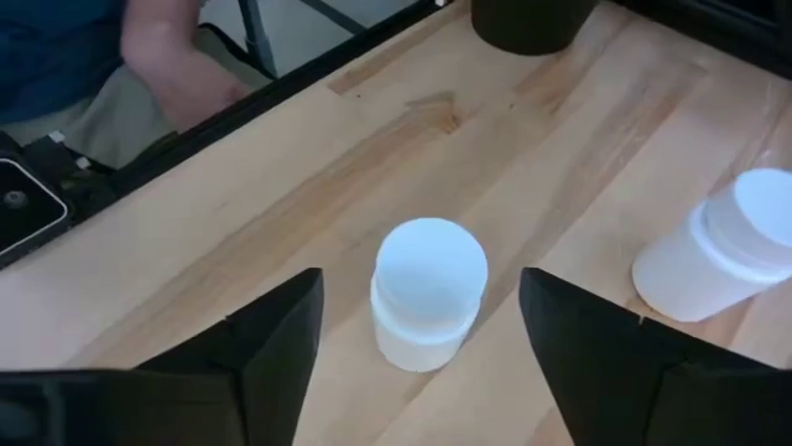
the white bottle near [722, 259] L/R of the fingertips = right
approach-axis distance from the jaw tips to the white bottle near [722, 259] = 1.6 inches
